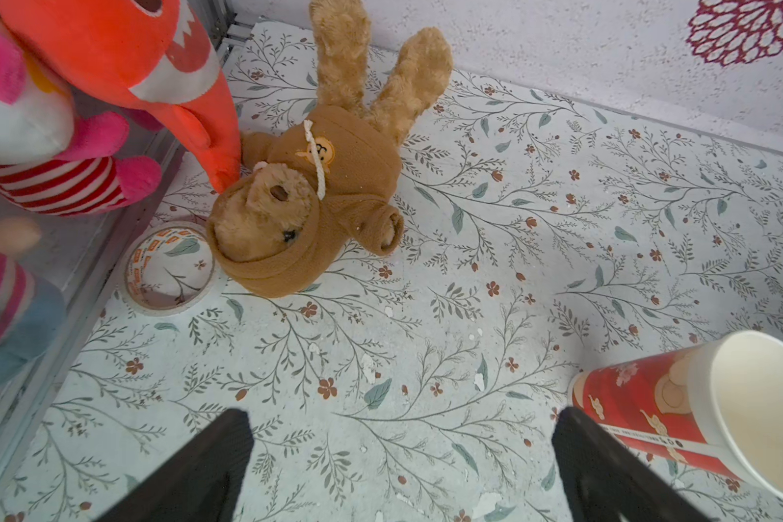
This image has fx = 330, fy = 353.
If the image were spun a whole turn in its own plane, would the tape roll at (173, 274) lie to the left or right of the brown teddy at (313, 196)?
left
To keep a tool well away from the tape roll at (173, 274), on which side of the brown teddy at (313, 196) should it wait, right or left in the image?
right
